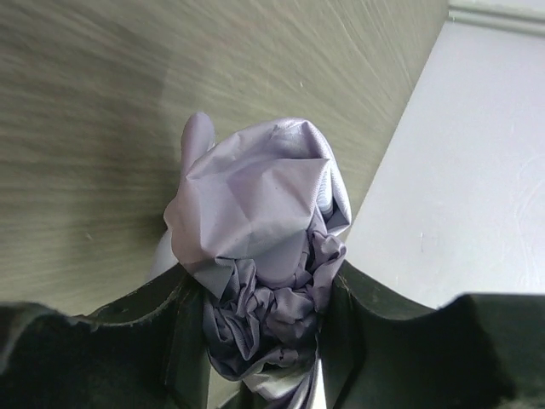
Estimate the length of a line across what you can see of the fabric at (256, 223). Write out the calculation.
True size ≈ 9.0 cm
Edge pixels: (222, 375), (281, 119)
Size in the image = √((281 - 222)² + (375 - 119)²) = 263 px
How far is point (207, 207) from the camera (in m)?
0.102
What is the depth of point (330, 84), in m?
0.335
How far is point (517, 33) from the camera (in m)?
0.600
